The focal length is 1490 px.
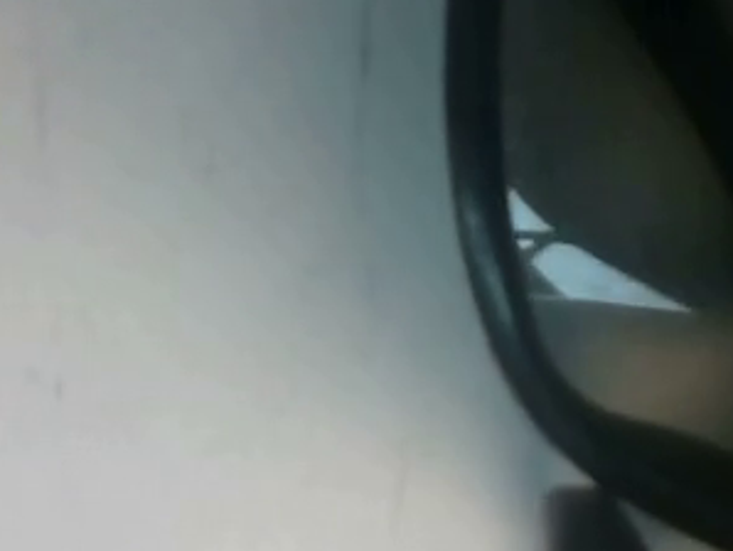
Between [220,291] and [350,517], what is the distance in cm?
2.6

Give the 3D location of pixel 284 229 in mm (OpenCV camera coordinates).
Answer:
(-7, -4, 135)

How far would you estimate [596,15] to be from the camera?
122 millimetres

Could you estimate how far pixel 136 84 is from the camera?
13.1 cm

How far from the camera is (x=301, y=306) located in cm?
13.7

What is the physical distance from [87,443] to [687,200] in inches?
2.37

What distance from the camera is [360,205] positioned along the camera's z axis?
13.4 centimetres

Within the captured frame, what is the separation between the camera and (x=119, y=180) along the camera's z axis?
133mm

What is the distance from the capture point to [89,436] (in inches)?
5.58

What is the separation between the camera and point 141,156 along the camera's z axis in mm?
133

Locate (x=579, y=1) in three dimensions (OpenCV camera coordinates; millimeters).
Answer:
(17, -22, 122)

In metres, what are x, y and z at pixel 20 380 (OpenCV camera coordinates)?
(-0.032, 0.010, 0.139)

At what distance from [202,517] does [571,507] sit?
0.151 ft

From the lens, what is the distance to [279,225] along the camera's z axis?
135 millimetres

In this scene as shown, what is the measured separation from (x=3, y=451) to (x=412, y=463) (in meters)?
0.039

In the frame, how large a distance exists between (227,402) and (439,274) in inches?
0.92

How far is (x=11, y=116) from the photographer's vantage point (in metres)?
0.131

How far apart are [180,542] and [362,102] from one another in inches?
1.86
